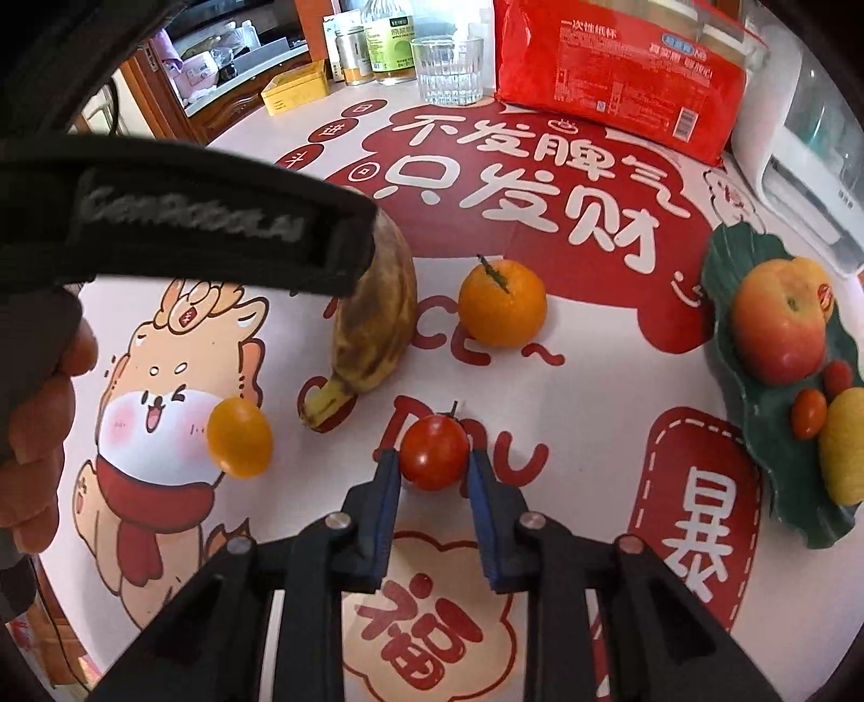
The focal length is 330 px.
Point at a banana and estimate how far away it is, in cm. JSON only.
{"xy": [378, 319], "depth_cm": 13.1}
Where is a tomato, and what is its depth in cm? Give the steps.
Location: (435, 451)
Edge pixels: (422, 417), (446, 487)
Apparent span = √((446 - 422)² + (487 - 417)²) = 74 px
Actual span ≈ 2.7 cm
Depth = focal length · actual span / apparent span = 330 · 2.7 / 74 = 12.0 cm
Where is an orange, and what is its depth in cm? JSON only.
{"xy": [503, 303], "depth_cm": 12.7}
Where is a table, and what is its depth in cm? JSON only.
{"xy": [584, 389], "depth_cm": 14.0}
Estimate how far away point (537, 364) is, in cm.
14.7
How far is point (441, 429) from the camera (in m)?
0.116
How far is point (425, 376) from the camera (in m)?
0.149
